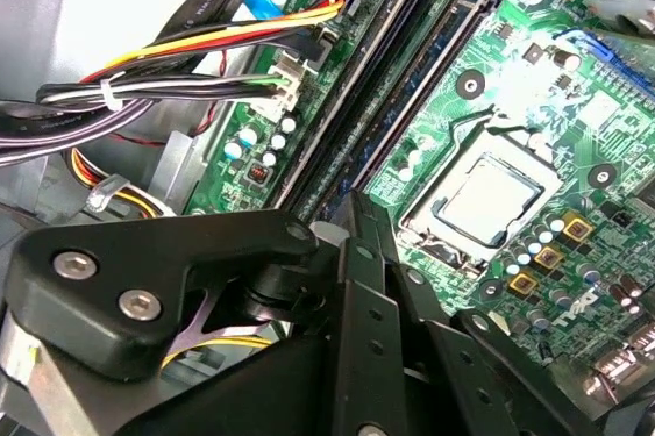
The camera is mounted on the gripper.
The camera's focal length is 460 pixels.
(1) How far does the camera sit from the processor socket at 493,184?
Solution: The processor socket at 493,184 sits about 8.1 inches away.
